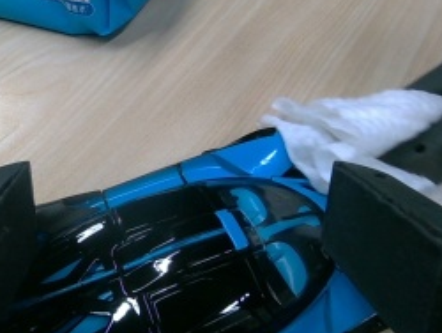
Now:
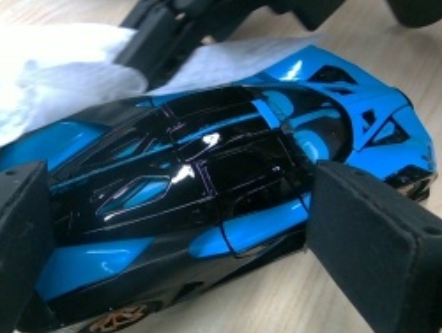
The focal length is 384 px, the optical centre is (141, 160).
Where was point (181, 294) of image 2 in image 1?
out of view
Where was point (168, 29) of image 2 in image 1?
moved
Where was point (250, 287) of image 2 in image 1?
out of view
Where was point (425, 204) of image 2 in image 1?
hidden
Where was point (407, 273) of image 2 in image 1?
on the gripper
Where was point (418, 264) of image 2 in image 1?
on the gripper
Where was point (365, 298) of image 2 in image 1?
on the gripper
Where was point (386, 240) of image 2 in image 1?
on the gripper
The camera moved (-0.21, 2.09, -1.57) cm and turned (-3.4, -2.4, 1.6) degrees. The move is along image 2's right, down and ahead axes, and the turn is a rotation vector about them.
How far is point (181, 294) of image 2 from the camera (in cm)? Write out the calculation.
Match in image 1: out of view, so can't triangulate
Depth ~ 10.4 cm
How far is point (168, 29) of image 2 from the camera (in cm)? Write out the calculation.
Match in image 1: it moved, so can't triangulate
Depth ~ 12.3 cm
